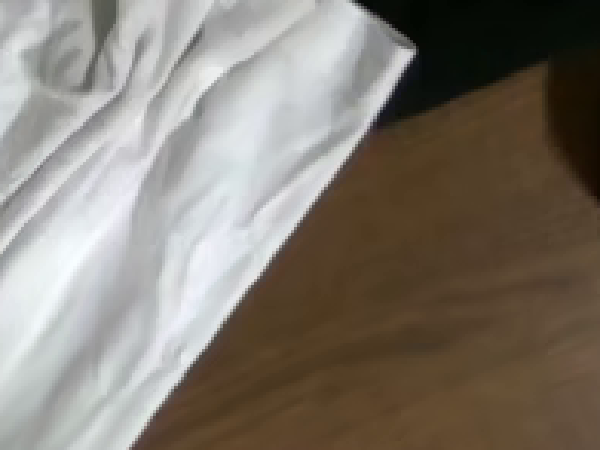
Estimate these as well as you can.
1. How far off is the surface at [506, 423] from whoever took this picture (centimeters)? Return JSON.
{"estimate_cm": 37.9}
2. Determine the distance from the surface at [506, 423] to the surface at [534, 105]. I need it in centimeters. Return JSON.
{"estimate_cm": 11.6}
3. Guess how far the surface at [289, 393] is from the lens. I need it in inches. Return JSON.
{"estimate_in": 15.2}
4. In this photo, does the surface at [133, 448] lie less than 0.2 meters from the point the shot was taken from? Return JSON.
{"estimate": false}
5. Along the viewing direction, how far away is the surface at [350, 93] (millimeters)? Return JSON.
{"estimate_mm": 362}
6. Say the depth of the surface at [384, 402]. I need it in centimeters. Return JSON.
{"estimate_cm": 38.3}
